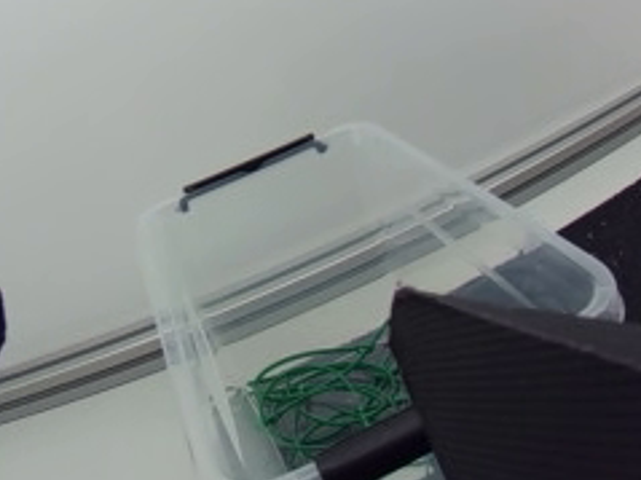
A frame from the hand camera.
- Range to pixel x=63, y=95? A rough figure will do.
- The camera is 19 inches from pixel x=63, y=95.
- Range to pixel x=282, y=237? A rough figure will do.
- The camera is 19 inches from pixel x=282, y=237.
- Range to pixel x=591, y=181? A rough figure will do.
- The camera is 25 inches from pixel x=591, y=181.
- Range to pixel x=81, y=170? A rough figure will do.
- The camera is 20 inches from pixel x=81, y=170.
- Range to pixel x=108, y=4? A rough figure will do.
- The camera is 18 inches from pixel x=108, y=4.
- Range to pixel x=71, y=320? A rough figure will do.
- The camera is 22 inches from pixel x=71, y=320.
